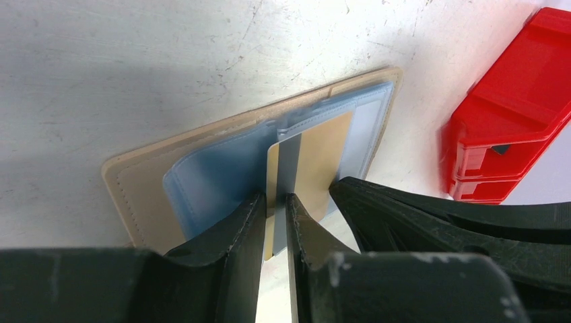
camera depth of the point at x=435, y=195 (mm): 504
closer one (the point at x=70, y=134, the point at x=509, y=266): point at x=70, y=134
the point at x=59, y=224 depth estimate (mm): 92
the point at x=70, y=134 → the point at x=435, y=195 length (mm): 536
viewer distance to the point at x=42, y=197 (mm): 84
